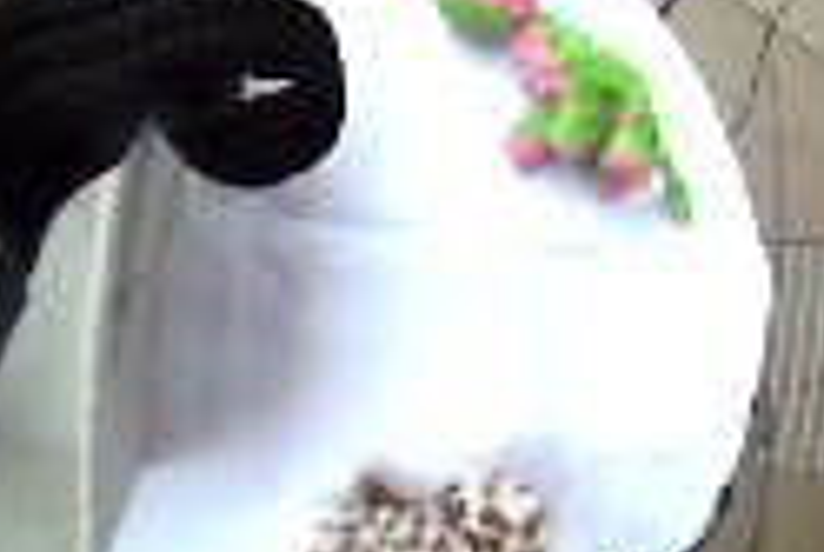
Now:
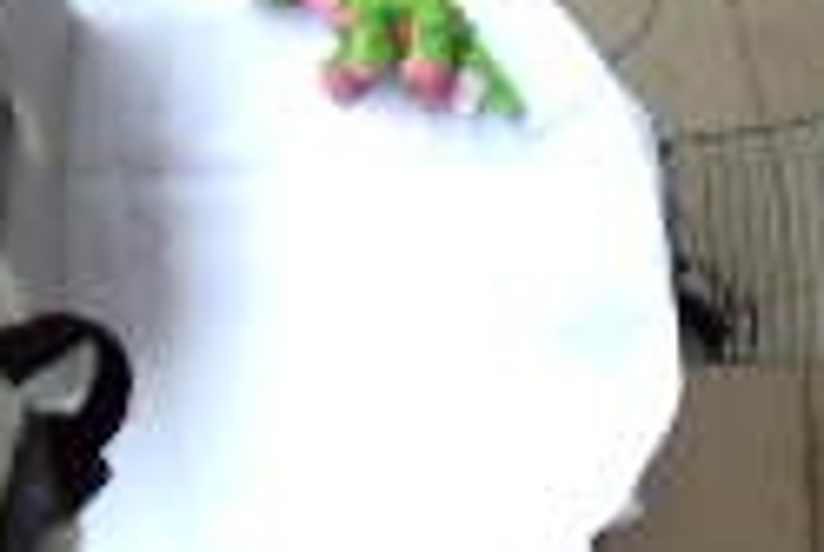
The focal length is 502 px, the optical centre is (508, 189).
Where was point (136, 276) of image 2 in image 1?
[255, 324]
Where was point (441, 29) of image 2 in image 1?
[644, 120]
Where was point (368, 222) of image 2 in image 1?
[522, 306]
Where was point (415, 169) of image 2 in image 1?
[572, 256]
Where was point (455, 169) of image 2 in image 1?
[604, 267]
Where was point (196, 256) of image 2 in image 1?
[335, 312]
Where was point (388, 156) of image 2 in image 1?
[547, 239]
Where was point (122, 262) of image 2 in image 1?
[241, 307]
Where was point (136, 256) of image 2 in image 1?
[258, 303]
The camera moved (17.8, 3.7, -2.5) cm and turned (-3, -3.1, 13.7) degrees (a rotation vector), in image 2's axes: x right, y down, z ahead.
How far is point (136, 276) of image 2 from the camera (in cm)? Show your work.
Match in image 1: (255, 324)
Lens distortion: too large to triangulate
Estimated depth ≈ 35.0 cm
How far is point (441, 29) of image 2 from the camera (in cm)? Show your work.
Match in image 1: (644, 120)
Lens distortion: small
With the camera's turn undone = (644, 120) rotated by (3, 3.1, -13.7) degrees = (651, 58)
Parallax in x = 651 - 441 = 210 px
Pixels from centre = 651 - 508 = 143 px
Depth = (focal length × move right - pixels from centre × move ahead) / parallax = (502 × 17.8 - 143 × (-2.5)) / 210 = (8935.6 - (-357.5)) / 210 = 9293.1 / 210 = 44.3 cm
